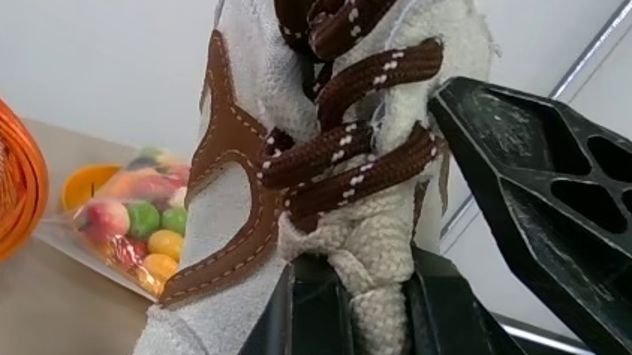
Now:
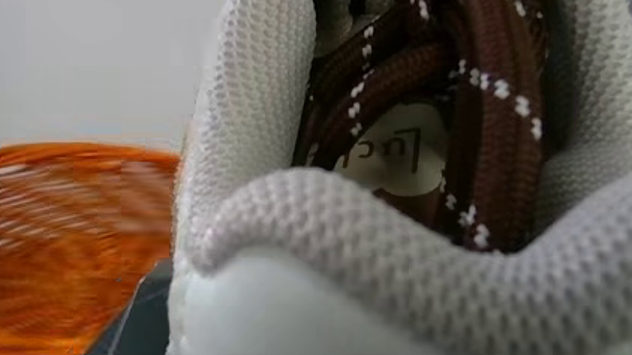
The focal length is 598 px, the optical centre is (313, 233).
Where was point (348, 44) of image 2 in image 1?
moved
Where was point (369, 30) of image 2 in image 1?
moved
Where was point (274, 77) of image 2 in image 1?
moved
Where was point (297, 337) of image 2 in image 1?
out of view
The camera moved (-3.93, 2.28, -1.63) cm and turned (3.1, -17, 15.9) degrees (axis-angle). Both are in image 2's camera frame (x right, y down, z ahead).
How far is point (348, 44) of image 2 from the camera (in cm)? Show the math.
In image 1: it moved, so can't triangulate
Depth by eye ≈ 7.5 cm
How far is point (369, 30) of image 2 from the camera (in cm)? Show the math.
In image 1: it moved, so can't triangulate
Depth by eye ≈ 7.4 cm
